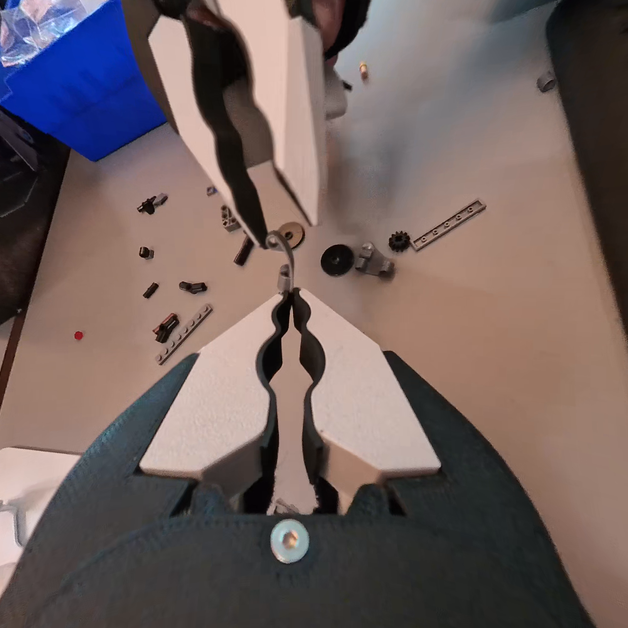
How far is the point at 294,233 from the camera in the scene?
0.24 metres

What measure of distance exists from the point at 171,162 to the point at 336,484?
0.35 metres

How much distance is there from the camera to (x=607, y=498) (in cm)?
14.9

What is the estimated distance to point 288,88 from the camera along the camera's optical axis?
111 mm

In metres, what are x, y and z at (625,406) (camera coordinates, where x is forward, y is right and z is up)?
(0.158, 0.146, -0.045)

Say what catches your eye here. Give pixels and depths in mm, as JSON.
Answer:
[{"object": "small black gear", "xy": [398, 242], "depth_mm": 208}, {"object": "blue bin", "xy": [74, 95], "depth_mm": 293}, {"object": "table", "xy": [443, 356], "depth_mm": 188}, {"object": "black disc", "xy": [337, 260], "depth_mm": 225}, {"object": "long grey strip", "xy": [451, 225], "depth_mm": 207}]

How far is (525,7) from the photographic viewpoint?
24.2cm

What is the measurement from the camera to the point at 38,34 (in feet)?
0.82

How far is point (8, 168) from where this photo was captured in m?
0.33

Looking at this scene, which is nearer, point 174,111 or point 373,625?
point 373,625

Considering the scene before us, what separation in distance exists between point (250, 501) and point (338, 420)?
16.1cm

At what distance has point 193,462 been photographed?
2.42 inches

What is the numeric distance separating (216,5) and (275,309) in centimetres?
11.2

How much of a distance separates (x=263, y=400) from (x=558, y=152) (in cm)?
23.5

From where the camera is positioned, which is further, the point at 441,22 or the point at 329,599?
the point at 441,22

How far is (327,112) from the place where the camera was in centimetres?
14.2

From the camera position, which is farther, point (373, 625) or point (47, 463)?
point (47, 463)

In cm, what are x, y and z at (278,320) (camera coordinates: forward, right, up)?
(11.7, -1.5, -0.3)
